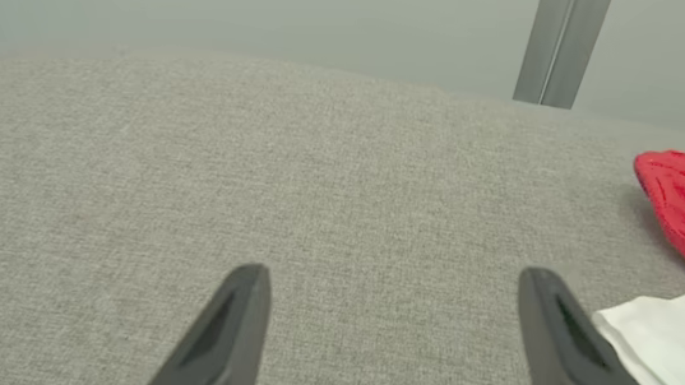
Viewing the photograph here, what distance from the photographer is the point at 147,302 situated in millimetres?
224

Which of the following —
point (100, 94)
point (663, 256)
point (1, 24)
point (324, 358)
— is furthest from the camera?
point (1, 24)

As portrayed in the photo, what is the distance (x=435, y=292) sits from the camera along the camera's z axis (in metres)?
0.239

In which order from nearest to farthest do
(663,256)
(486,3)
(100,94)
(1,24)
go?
(663,256) → (100,94) → (486,3) → (1,24)

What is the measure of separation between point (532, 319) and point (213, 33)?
729mm

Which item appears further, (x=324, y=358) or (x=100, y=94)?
(x=100, y=94)

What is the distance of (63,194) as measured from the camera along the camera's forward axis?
10.92 inches

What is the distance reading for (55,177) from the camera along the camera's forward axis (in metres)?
0.287

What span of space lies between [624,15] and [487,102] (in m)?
0.360

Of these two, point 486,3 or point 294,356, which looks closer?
point 294,356

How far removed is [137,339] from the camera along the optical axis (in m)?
0.210

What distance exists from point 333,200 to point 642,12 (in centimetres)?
54.6

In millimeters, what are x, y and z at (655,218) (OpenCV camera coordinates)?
(154, 13, 298)

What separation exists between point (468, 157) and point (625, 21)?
0.458m

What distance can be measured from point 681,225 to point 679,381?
3.62 inches

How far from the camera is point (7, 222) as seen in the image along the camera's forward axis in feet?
0.848

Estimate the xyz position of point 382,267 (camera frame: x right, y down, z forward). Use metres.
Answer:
(0.016, 0.030, 0.250)

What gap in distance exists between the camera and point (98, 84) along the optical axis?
0.376 m

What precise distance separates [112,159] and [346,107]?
5.43 inches

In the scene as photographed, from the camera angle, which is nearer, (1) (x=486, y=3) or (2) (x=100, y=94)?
(2) (x=100, y=94)

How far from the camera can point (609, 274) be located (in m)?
0.258

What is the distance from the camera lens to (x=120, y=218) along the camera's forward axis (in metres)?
0.264

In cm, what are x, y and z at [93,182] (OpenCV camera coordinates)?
(-11.1, -0.4, 28.5)
